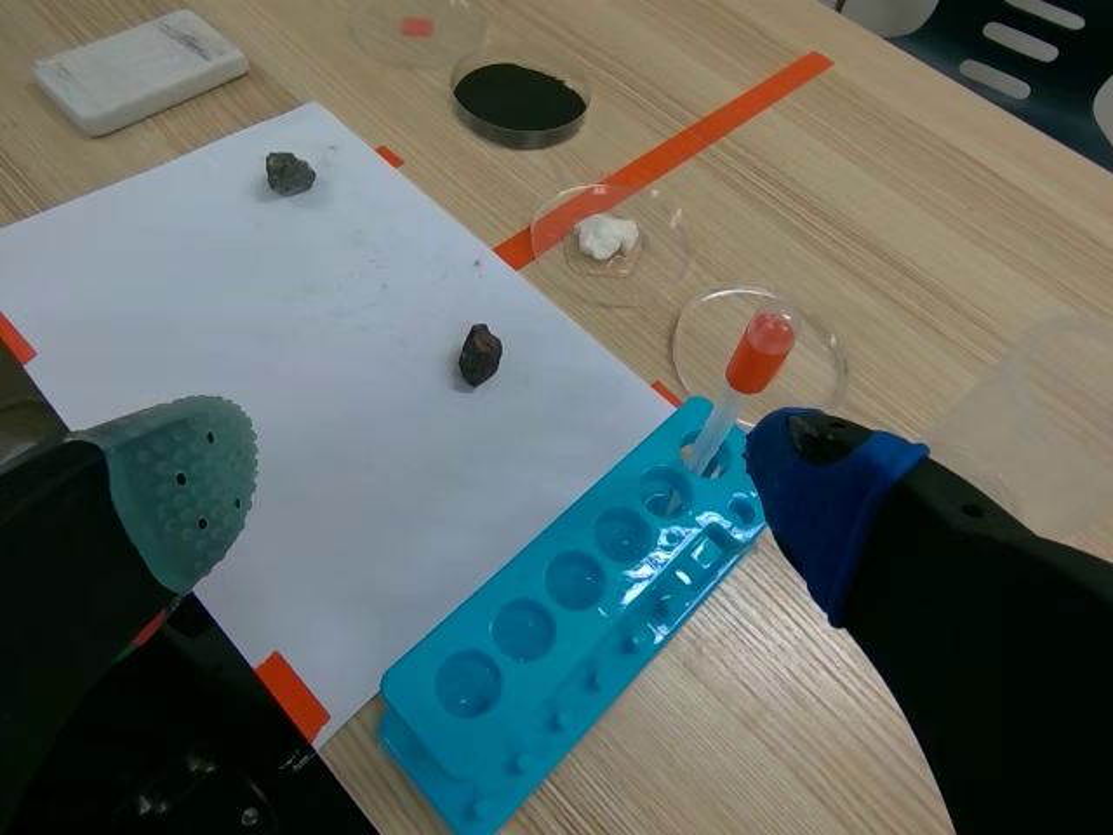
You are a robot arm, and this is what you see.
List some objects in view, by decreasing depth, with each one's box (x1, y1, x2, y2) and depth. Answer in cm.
clear petri dish: [350, 0, 487, 68], 45.7 cm
petri dish with black powder: [450, 49, 591, 150], 43.0 cm
clear petri dish: [530, 184, 690, 306], 38.0 cm
white rectangular block: [33, 10, 249, 136], 37.7 cm
white powder clump: [576, 214, 638, 261], 36.7 cm
dark rock: [266, 151, 317, 197], 36.1 cm
clear petri dish: [671, 287, 849, 428], 36.0 cm
clear plastic cup: [925, 317, 1113, 539], 32.3 cm
white paper sheet: [0, 104, 670, 745], 31.5 cm
dark rock: [459, 324, 503, 386], 31.3 cm
blue test tube rack: [379, 398, 763, 835], 19.2 cm
plastic tube with red cap: [685, 303, 802, 475], 16.4 cm

